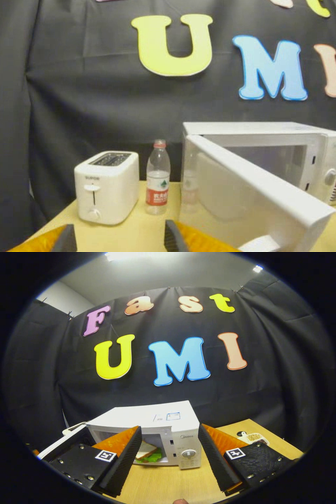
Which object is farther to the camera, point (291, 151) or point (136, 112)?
point (136, 112)

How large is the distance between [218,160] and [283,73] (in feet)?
2.591

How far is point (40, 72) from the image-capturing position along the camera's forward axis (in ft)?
2.458

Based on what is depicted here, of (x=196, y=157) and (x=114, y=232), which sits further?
(x=114, y=232)

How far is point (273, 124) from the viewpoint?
2.215ft

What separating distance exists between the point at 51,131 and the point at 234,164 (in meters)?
0.781

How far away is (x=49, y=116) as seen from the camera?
2.526 ft

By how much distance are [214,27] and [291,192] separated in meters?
0.881

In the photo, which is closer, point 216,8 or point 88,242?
point 88,242

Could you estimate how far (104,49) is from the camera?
2.582ft

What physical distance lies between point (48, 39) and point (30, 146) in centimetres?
57.4

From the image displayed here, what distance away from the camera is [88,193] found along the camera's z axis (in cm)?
45.5

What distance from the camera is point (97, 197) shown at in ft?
1.500

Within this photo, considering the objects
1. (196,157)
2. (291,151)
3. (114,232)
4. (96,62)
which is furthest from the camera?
(96,62)

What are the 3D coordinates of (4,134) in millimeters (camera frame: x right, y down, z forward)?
(-606, 36, 608)

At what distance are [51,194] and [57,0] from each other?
1.130 m

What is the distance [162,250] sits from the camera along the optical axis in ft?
1.274

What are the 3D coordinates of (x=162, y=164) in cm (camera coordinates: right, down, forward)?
(-1.4, 12.0, 56.9)

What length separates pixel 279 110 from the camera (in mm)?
830

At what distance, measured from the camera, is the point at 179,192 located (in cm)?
72.1

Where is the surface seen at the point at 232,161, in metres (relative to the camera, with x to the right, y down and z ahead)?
(0.083, 0.050, 0.253)

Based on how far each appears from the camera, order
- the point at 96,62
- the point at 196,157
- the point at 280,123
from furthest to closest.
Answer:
1. the point at 96,62
2. the point at 280,123
3. the point at 196,157

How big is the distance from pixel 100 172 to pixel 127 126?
1.156 feet
